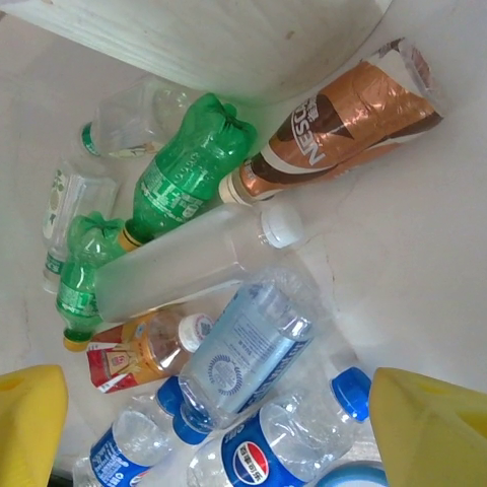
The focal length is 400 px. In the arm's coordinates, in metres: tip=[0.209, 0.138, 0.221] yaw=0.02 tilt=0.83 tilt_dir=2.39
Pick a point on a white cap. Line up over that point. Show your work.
White cap: at (281, 222)
Spot straight below the gripper: (415, 315)
Error right in the image ≈ -0.075 m
Error up in the image ≈ 0.062 m
Image right, in the arm's axes = (cos(yaw), sin(yaw)) = (cos(0.02), sin(0.02)) = (1.000, 0.020)
Image up, in the arm's axes = (-sin(yaw), cos(yaw)) = (-0.020, 1.000)
Move = error right × image right + error up × image up = -0.075 × (1.000, 0.020) + 0.062 × (-0.020, 1.000) = (-0.076, 0.060) m
Goal = tip + move = (0.209, 0.138) + (-0.076, 0.060) = (0.133, 0.198) m
Length of the move = √((-0.076)² + 0.060²) = 0.097 m
Lined up before the move (within 0.02 m)? 0.097 ≥ 0.02, so no
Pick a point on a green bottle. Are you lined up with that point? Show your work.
Green bottle: at (91, 237)
Spot straight below the gripper: (415, 315)
Error right in the image ≈ -0.275 m
Error up in the image ≈ 0.060 m
Image right, in the arm's axes = (cos(yaw), sin(yaw)) = (cos(0.02), sin(0.02)) = (1.000, 0.020)
Image up, in the arm's axes = (-sin(yaw), cos(yaw)) = (-0.020, 1.000)
Move = error right × image right + error up × image up = -0.275 × (1.000, 0.020) + 0.060 × (-0.020, 1.000) = (-0.276, 0.054) m
Goal = tip + move = (0.209, 0.138) + (-0.276, 0.054) = (-0.067, 0.192) m
Length of the move = √((-0.276)² + 0.054²) = 0.281 m
Lined up (within 0.02 m)? 0.281 ≥ 0.02, so no
